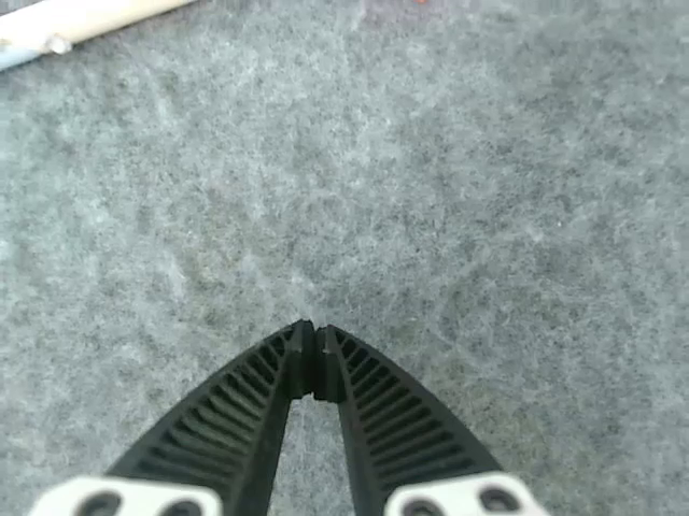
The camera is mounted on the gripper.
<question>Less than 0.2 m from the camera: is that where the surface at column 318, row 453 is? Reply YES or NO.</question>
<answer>YES</answer>
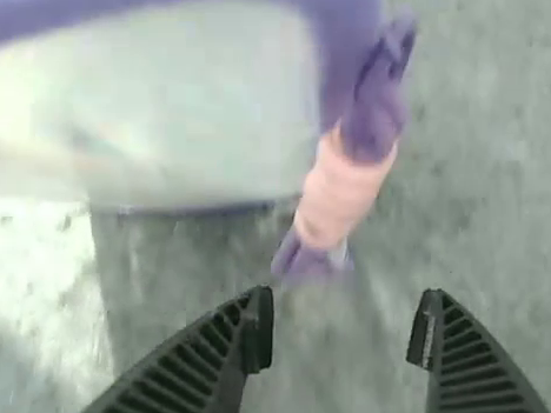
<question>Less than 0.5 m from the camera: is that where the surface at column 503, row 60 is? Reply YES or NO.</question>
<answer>YES</answer>
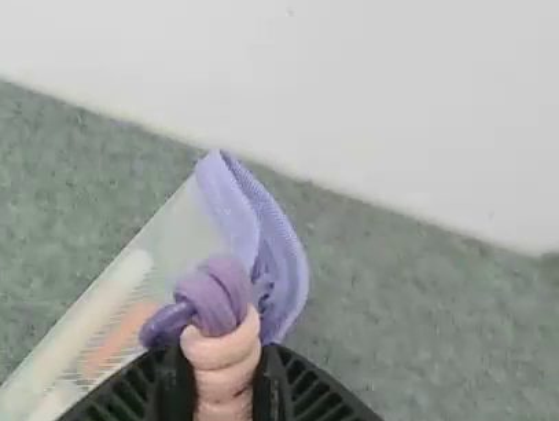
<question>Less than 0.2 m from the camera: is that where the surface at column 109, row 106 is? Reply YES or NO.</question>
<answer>NO</answer>
